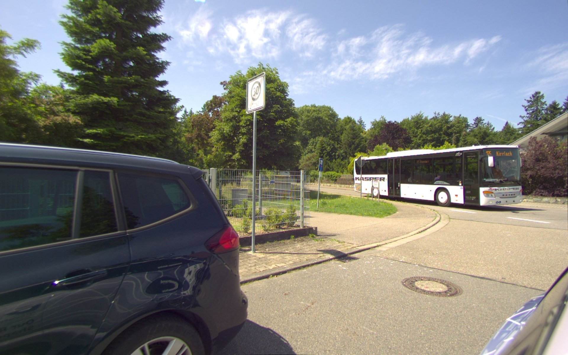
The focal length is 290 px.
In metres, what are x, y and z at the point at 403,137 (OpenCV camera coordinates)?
(23.59, -6.75, 56.05)

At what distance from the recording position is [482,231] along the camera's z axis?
8.31m

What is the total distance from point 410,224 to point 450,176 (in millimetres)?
8320

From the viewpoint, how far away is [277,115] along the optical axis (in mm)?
20304

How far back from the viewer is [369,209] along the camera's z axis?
13.3m

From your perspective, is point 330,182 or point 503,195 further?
point 330,182

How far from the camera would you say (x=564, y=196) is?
18163 mm

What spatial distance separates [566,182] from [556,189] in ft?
2.21

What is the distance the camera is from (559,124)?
2760cm

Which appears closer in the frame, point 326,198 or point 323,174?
point 326,198

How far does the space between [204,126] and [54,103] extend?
21947 mm

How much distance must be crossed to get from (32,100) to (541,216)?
59.0ft

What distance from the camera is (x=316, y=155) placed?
5710 cm

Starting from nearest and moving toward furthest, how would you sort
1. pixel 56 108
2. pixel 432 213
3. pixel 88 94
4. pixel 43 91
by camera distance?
pixel 43 91 < pixel 88 94 < pixel 56 108 < pixel 432 213

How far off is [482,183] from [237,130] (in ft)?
50.1

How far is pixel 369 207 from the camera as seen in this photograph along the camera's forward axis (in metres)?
13.8

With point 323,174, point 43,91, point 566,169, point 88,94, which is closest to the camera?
point 43,91

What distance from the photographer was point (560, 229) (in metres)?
8.46

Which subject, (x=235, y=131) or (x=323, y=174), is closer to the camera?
(x=235, y=131)

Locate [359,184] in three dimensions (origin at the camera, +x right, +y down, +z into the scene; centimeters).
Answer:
(658, 80, 2448)

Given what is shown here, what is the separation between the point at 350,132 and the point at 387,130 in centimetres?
1659

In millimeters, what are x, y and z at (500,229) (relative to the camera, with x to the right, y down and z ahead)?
(6440, 1544, 8568)

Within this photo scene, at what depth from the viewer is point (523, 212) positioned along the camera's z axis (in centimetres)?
1277
